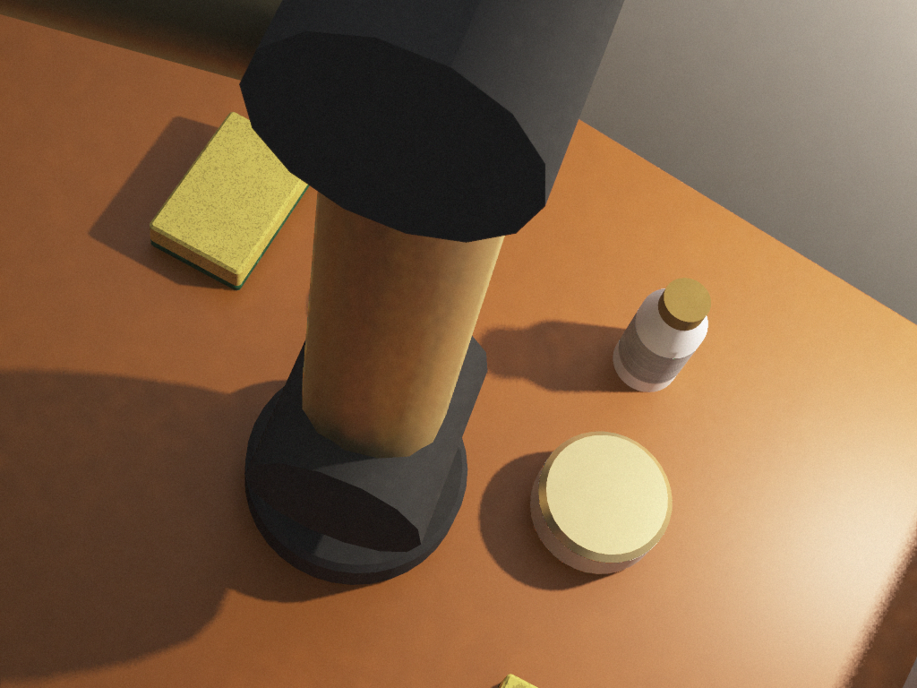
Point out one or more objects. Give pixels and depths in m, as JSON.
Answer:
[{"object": "bottle", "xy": [663, 335], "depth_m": 0.903}]

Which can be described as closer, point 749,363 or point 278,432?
point 278,432

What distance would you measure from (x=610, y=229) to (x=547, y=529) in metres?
0.235

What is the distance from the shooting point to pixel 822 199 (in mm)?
1331

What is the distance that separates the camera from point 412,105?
435 millimetres

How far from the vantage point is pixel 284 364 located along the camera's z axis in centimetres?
93.8

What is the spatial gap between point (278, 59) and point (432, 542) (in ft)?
1.576

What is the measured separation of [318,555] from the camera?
85.5cm

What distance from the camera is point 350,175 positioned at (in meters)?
0.482

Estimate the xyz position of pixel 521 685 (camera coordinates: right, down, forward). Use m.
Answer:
(0.037, 0.199, 0.850)

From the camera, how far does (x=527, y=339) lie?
0.971 metres

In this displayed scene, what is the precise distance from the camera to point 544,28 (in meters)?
0.434

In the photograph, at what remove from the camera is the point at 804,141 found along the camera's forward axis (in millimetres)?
1283

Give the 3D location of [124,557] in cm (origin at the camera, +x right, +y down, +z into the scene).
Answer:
(-20.0, 12.8, 87.2)

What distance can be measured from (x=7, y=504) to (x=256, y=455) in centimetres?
18.8

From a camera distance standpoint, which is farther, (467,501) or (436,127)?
(467,501)

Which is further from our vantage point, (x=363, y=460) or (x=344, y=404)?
(x=363, y=460)

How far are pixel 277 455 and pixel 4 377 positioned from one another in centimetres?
23.8
